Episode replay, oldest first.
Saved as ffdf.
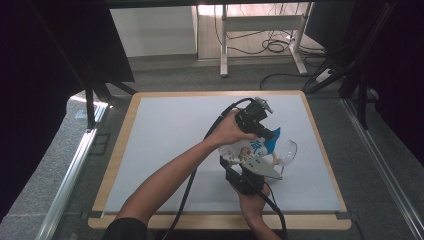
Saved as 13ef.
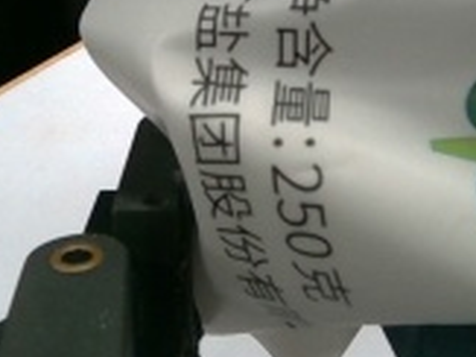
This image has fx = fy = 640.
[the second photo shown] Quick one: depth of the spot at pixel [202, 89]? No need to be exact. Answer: 3 inches
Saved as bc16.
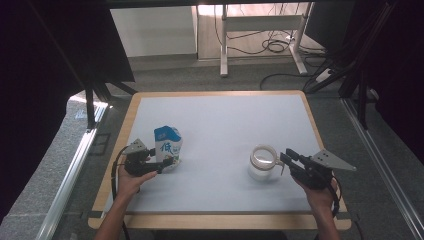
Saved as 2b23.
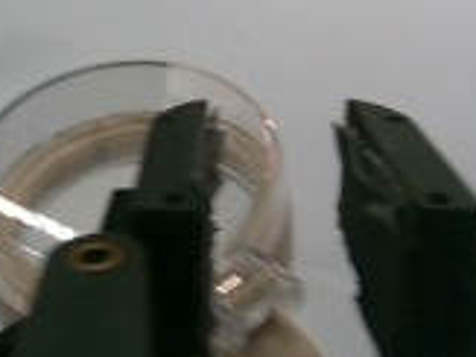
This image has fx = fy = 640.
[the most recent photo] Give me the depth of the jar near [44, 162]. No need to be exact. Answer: 7 inches
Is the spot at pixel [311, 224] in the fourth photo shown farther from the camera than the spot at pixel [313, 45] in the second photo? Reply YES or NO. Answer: YES
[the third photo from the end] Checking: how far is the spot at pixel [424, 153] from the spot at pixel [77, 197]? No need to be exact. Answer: 12 inches
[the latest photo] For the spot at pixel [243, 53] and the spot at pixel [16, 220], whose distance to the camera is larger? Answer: the spot at pixel [243, 53]
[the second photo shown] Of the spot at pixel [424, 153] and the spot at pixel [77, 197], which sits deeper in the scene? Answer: the spot at pixel [77, 197]
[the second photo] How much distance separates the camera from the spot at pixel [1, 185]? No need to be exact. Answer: 14 inches
